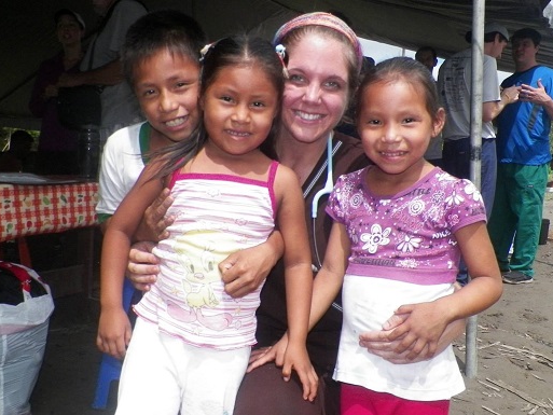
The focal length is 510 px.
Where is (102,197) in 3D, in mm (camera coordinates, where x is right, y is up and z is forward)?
(-602, 34, 1780)

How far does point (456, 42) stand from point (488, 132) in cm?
281

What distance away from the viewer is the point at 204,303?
1.33 meters

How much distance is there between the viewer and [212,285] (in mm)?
1339

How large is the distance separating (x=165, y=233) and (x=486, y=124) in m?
3.56

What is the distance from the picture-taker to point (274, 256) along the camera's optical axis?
4.55 ft

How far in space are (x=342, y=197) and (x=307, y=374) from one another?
513 millimetres

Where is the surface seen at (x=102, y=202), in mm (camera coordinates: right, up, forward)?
(-603, 19, 1784)

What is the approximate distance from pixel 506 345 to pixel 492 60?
2249 mm

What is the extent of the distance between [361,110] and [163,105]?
0.60 metres

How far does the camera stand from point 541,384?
302cm

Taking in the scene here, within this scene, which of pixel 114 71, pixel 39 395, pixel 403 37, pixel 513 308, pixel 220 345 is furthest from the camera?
pixel 403 37

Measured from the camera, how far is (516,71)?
5.08 metres

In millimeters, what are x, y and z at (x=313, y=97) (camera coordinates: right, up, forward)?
(110, 329, 1526)

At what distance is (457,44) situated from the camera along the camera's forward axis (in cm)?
667

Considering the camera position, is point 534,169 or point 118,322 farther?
point 534,169

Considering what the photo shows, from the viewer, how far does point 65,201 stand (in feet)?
9.47

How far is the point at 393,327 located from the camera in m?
1.32

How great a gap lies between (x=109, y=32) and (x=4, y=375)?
6.68 feet

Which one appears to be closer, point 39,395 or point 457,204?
point 457,204

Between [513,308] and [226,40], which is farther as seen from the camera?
[513,308]

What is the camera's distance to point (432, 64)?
6429mm

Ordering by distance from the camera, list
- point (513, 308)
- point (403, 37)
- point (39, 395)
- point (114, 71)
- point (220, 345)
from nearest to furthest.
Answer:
point (220, 345) → point (39, 395) → point (114, 71) → point (513, 308) → point (403, 37)
